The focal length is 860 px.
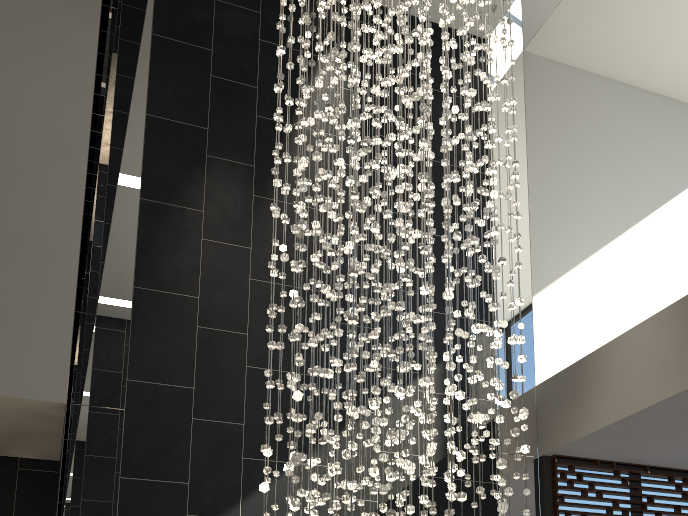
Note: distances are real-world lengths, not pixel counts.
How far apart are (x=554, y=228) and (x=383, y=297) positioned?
8.14 ft

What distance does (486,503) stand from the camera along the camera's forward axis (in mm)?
5252

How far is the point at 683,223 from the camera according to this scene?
6863 millimetres

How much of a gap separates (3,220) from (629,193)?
14.4 ft

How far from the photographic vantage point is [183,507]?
4.65m

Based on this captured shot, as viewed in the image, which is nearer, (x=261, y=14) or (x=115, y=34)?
(x=115, y=34)

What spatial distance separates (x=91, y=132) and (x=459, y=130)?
2.47 metres

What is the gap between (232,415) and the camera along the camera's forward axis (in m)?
4.98

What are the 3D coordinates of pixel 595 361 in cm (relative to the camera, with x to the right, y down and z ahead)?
(151, 60, 515)

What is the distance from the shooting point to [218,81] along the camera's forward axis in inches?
234

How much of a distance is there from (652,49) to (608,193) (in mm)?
1101

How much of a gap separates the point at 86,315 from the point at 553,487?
3.02 metres

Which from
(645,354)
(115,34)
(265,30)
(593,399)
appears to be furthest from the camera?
(265,30)

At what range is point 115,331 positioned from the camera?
16.3 ft

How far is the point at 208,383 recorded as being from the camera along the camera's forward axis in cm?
502

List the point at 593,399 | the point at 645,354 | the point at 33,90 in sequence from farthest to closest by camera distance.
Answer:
the point at 33,90, the point at 593,399, the point at 645,354

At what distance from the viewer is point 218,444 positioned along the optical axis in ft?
16.0

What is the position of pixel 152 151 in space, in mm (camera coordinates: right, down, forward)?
(-1124, -588, 5564)

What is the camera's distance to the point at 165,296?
17.0 ft

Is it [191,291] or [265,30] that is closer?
[191,291]

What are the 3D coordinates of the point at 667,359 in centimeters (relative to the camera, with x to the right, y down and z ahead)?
(172, 51, 451)

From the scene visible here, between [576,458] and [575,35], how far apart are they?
3152 millimetres

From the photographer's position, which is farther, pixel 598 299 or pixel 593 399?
pixel 598 299
